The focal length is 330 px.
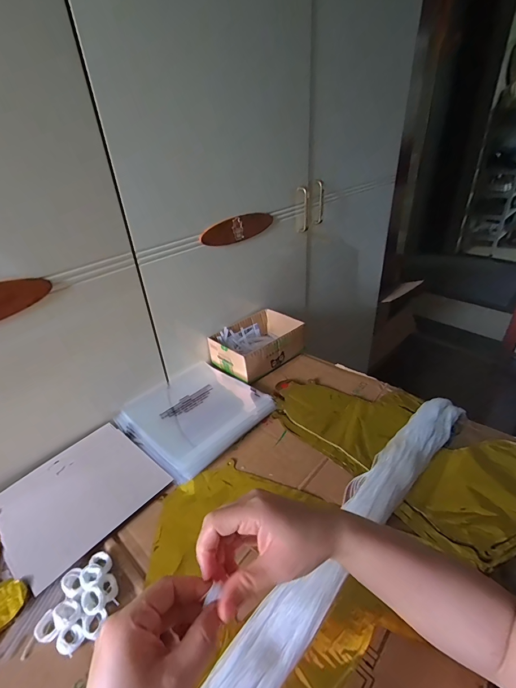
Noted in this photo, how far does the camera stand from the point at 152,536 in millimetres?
437

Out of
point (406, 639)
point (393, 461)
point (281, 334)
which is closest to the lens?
point (406, 639)

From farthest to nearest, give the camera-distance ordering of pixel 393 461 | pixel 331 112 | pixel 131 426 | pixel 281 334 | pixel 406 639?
1. pixel 331 112
2. pixel 281 334
3. pixel 131 426
4. pixel 393 461
5. pixel 406 639

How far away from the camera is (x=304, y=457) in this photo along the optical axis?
525 millimetres

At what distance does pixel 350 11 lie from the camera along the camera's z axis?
0.797m

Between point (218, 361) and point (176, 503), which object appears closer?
point (176, 503)

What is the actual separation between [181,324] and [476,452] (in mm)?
616

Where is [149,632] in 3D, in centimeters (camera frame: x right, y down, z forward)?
(-6.5, 17.5, 20.2)

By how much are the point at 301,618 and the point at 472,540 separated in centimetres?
24.4

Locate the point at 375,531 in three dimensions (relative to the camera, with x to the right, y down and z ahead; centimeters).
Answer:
(10.3, 16.4, 29.3)

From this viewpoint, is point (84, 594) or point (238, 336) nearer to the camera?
point (84, 594)

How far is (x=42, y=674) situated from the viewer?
1.071 ft

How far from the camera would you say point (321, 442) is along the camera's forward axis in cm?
54.7

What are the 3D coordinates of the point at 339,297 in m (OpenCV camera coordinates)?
(0.323, -0.186, 1.332)

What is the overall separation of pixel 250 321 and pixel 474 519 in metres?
0.552

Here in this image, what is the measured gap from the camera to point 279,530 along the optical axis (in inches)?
9.72

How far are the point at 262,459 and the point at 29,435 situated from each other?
15.74 inches

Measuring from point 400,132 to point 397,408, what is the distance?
835 mm

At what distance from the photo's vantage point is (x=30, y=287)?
1.471ft

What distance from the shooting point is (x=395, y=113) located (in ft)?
3.152

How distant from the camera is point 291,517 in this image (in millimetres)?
256

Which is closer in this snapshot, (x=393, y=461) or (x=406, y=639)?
(x=406, y=639)

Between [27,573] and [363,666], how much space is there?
15.34 inches
